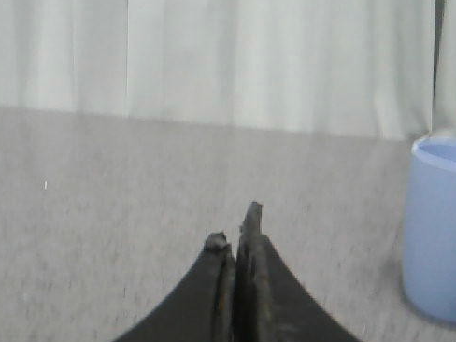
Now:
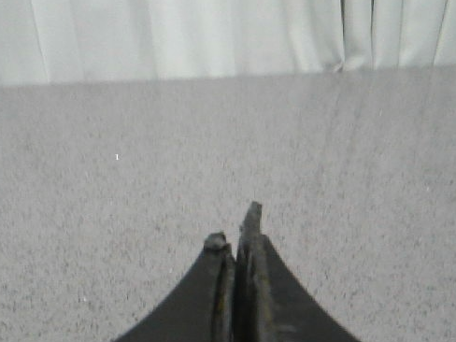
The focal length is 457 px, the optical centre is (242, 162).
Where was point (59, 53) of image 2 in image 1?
[142, 87]
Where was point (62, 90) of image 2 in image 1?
[138, 122]
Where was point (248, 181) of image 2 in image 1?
[326, 215]
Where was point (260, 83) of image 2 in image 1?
[338, 141]
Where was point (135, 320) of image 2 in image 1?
hidden
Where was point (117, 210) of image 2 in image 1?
[178, 218]
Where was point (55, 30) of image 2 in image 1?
[144, 64]
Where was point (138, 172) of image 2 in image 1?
[205, 191]
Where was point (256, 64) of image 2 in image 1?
[335, 123]
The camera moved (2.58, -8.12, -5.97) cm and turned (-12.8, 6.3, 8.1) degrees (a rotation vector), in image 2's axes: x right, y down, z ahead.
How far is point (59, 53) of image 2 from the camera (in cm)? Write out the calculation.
In image 1: (142, 87)
Lens distortion: small
Corrected for the turn = (142, 87) rotated by (12.8, -6.3, -8.1) degrees = (61, -7)
Shift in y = -7 - 53 = -60 px
Pixels from centre = -7 - 162 = -169 px
Depth = (focal length * move down - pixels from centre * move ahead) / shift = (457 * (-8.12) - (-169) * (-5.97)) / (-60) = (-3710.84 - 1008.93) / (-60) = -4719.77 / (-60) = 78.7 cm
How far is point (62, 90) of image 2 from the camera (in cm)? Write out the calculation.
In image 1: (138, 122)
Lens distortion: small
Corrected for the turn = (138, 122) rotated by (12.8, -6.3, -8.1) degrees = (65, 33)
Shift in y = 33 - 90 = -57 px
Pixels from centre = 33 - 162 = -129 px
Depth = (focal length * move down - pixels from centre * move ahead) / shift = (457 * (-8.12) - (-129) * (-5.97)) / (-57) = (-3710.84 - 770.13) / (-57) = -4480.97 / (-57) = 78.6 cm
